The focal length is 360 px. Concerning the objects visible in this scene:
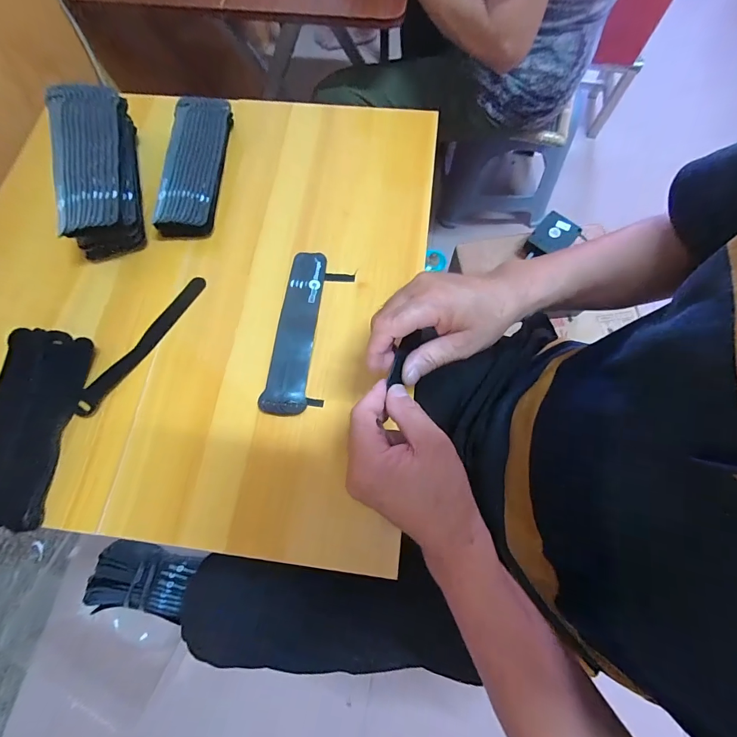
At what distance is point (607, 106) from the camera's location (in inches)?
42.09

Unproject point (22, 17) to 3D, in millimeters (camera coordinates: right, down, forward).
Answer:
(-627, -636, 655)

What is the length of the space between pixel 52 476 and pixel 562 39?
907 mm

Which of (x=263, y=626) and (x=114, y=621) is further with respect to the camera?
(x=114, y=621)

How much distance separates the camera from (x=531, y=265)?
12.83 inches

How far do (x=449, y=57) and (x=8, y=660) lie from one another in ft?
4.80

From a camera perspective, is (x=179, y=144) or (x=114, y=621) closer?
(x=179, y=144)

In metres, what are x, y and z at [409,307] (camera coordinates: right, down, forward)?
(0.032, -0.047, 0.279)

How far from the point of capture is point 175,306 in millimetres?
435

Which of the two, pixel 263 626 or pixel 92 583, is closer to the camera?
pixel 263 626

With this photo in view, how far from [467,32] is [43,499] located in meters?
0.79

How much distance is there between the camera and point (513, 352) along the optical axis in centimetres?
43.8

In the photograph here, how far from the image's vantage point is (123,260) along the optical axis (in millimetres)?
449

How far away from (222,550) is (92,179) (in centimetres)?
43.5

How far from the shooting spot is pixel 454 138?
732 mm

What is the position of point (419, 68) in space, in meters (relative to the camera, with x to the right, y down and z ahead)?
(0.092, -0.541, 0.652)

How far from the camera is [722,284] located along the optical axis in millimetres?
221

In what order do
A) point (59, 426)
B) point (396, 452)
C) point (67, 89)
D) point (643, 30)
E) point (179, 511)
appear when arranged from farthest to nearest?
point (643, 30) → point (67, 89) → point (59, 426) → point (179, 511) → point (396, 452)

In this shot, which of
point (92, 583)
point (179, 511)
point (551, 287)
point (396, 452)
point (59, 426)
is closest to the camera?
point (396, 452)

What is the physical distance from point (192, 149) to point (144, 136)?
11.8cm

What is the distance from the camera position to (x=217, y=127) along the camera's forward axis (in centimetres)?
48.1

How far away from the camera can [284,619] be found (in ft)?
1.25

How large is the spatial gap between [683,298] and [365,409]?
9.69 inches
